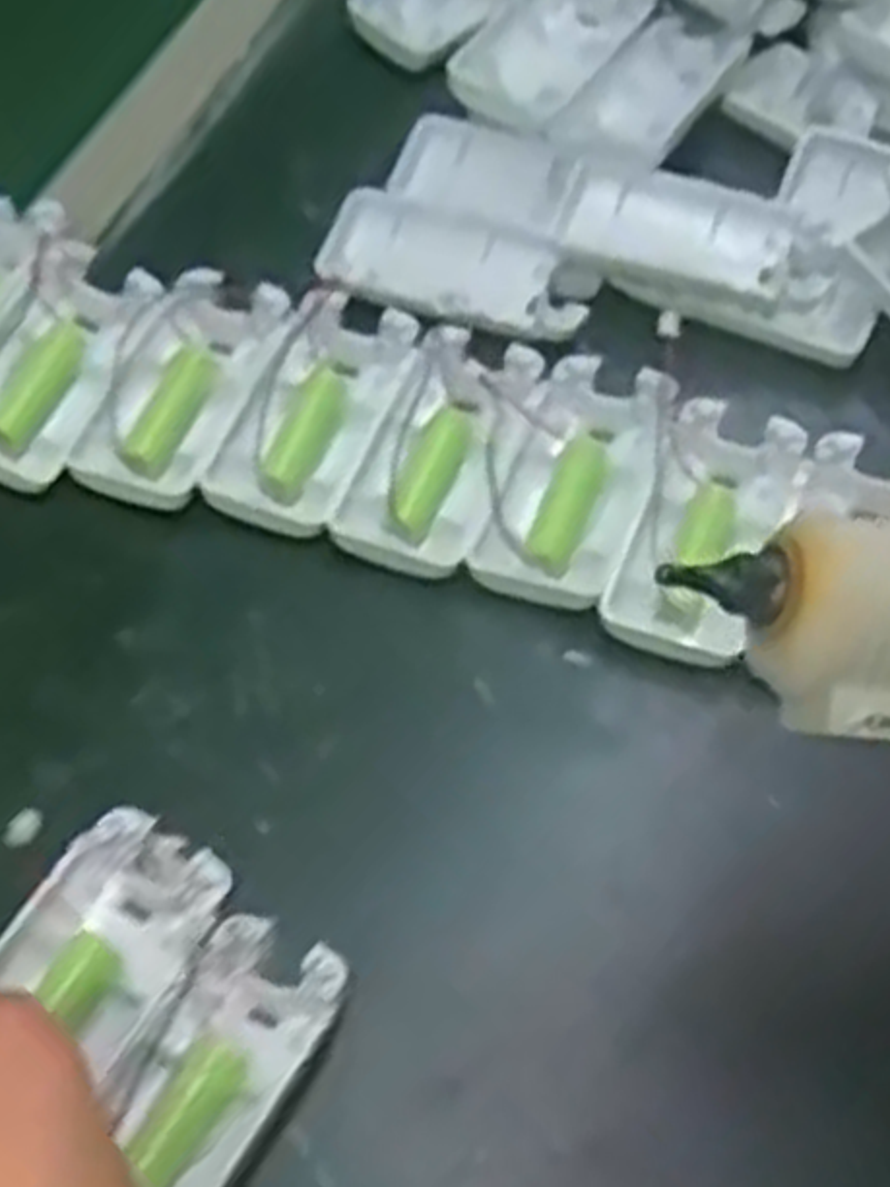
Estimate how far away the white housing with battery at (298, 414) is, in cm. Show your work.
Endpoints: (387, 310), (266, 530)
True size ~ 8.4 cm
Size in pixels = sqrt((387 - 266)**2 + (530 - 310)**2) = 251 px
Focal length ~ 1550 px
Depth = focal length * true size / size in pixels = 1550 * 8.4 / 251 = 51.9 cm
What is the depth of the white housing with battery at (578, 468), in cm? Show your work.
Endpoints: (591, 357), (546, 606)
True size ~ 8.1 cm
Size in pixels = sqrt((591 - 546)**2 + (606 - 357)**2) = 253 px
Depth = focal length * true size / size in pixels = 1550 * 8.1 / 253 = 49.6 cm
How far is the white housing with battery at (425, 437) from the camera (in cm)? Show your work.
Endpoints: (514, 345), (397, 572)
True size ~ 8.3 cm
Size in pixels = sqrt((514 - 397)**2 + (572 - 345)**2) = 255 px
Depth = focal length * true size / size in pixels = 1550 * 8.3 / 255 = 50.5 cm
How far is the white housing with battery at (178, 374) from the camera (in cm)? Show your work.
Endpoints: (218, 271), (106, 496)
True size ~ 8.5 cm
Size in pixels = sqrt((218 - 106)**2 + (496 - 271)**2) = 251 px
Depth = focal length * true size / size in pixels = 1550 * 8.5 / 251 = 52.5 cm
